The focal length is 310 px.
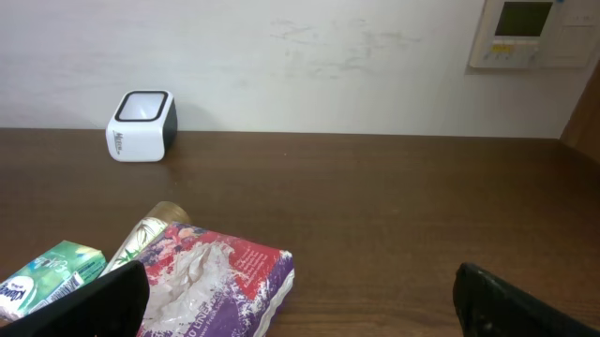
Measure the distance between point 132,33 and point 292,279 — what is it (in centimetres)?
51.9

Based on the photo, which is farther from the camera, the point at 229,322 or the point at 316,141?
the point at 316,141

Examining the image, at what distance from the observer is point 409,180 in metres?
0.48

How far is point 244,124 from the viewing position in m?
0.63

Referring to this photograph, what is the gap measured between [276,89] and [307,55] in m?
0.09

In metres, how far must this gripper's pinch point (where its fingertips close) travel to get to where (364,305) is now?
0.22

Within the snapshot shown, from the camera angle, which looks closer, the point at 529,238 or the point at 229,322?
the point at 229,322

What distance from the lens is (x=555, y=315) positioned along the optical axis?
6.3 centimetres

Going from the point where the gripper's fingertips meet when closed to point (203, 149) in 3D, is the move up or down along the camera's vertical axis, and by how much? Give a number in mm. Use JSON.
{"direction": "up", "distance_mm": 68}

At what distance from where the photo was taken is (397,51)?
561 millimetres

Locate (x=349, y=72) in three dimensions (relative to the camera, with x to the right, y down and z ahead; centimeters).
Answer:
(9.9, -18.1, 57.8)

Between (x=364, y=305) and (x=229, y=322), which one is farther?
(x=364, y=305)

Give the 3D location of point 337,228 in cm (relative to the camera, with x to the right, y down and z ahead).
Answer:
(5.0, 7.6, 37.6)

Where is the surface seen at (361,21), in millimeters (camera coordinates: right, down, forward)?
(114, -260, 536)

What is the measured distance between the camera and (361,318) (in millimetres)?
270

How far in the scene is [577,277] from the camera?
1.044 ft

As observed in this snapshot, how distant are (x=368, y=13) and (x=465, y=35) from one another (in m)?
0.18

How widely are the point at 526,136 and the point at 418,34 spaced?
33.8 cm

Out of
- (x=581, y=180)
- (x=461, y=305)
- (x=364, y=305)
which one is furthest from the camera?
(x=581, y=180)

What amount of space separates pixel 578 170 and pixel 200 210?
24.93 inches

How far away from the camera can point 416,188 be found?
461 mm

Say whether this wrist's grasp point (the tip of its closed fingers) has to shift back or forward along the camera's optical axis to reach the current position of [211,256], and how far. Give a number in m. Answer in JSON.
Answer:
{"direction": "forward", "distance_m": 0.153}

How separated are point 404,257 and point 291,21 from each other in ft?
1.41

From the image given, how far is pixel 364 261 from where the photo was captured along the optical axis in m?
0.33

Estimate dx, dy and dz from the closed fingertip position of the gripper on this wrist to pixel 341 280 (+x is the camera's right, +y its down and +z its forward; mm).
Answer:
(45, 80, 212)

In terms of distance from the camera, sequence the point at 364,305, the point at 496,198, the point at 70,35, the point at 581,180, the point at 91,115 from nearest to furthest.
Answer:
the point at 364,305 → the point at 496,198 → the point at 581,180 → the point at 70,35 → the point at 91,115

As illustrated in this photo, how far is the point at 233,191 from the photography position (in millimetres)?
441
